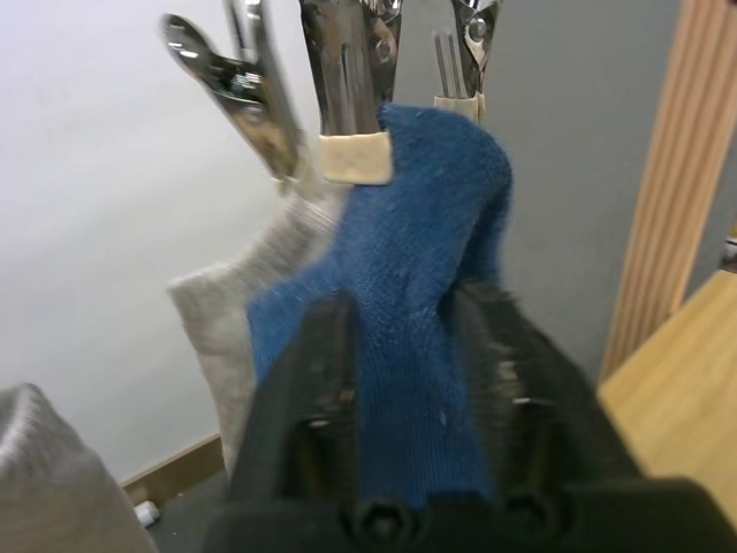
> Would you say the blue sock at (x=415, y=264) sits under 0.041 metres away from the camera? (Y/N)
N.
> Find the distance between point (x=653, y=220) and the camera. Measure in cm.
33.6 centimetres.
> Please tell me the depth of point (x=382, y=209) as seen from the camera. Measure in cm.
10.3 centimetres.
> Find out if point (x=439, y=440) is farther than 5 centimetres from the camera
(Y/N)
Y.
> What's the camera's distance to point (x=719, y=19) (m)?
0.281 metres.
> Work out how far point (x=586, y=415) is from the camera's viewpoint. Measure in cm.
6.5 centimetres.
